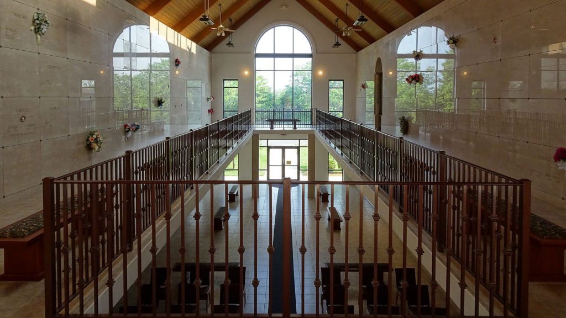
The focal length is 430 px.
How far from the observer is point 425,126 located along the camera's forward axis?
424 inches

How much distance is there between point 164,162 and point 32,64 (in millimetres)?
2528

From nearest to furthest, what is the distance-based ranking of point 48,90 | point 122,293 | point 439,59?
1. point 122,293
2. point 48,90
3. point 439,59

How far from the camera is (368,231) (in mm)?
12539

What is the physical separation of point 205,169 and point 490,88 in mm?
5378

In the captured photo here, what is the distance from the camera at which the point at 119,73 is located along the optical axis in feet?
30.8

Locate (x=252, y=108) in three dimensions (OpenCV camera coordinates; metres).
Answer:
(-1.39, -2.33, 19.92)

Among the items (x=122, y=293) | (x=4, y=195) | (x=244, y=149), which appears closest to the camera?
(x=122, y=293)

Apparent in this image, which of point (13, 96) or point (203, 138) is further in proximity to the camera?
point (203, 138)

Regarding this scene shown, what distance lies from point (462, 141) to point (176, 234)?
7.76 metres

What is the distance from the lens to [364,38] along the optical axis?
17172 mm

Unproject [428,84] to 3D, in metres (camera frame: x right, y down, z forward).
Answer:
(3.56, -1.83, 10.55)

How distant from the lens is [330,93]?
20.6m

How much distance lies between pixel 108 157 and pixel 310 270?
5.09m

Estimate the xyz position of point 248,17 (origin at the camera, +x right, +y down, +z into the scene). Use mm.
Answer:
(-1591, -6504, 19906)

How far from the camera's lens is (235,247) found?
36.6 ft

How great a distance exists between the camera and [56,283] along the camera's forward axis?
3.38 meters

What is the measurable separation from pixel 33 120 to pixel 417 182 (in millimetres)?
5675

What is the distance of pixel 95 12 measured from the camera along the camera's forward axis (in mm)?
8172

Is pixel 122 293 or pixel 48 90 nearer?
pixel 122 293

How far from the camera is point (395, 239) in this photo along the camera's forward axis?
1183cm

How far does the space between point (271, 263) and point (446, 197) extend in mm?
1982

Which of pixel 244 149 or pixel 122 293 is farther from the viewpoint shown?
pixel 244 149
